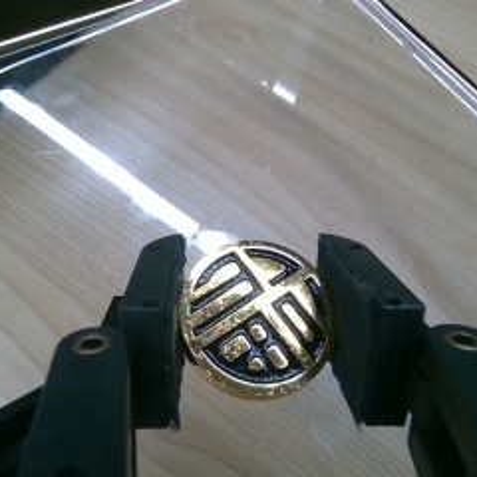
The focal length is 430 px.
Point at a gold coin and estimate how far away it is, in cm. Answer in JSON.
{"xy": [253, 313], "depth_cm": 9.0}
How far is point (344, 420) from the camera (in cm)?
15.7
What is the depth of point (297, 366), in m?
0.086
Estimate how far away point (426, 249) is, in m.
0.188
